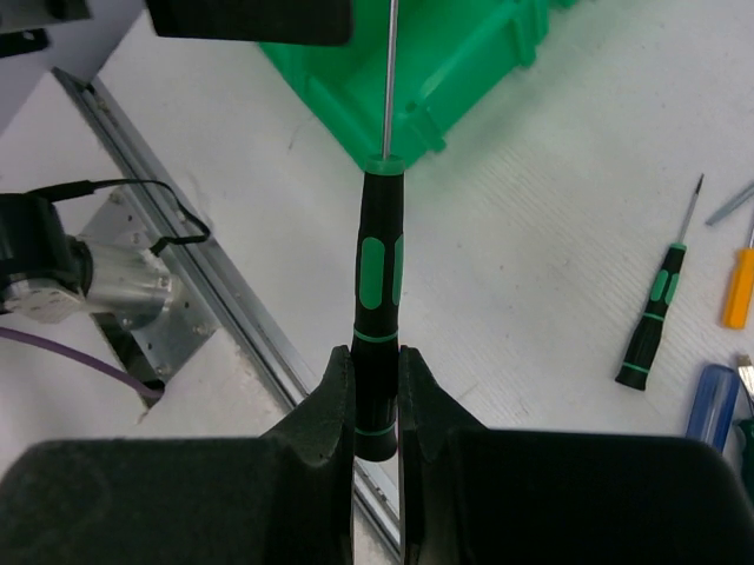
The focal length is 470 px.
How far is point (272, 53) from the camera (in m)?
0.38
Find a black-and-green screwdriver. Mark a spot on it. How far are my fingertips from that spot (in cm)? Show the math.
Where the fingertips would meet: pixel (376, 358), depth ≈ 14.9 cm
Black-and-green screwdriver: pixel (379, 277), depth ≈ 12.0 cm
Forward = object depth - fingertip depth = 12.0 - 14.9 = -2.9 cm
Right of the fingertips ≈ 0.1 cm
Down from the fingertips ≈ -2.5 cm
Distance = √(forward² + right² + down²) = √((-2.9)² + 0.1² + (-2.5)²) = 3.8 cm
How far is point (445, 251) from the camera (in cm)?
35.7
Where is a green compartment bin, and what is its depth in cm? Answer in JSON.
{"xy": [471, 60], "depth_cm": 28.8}
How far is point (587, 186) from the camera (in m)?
0.32
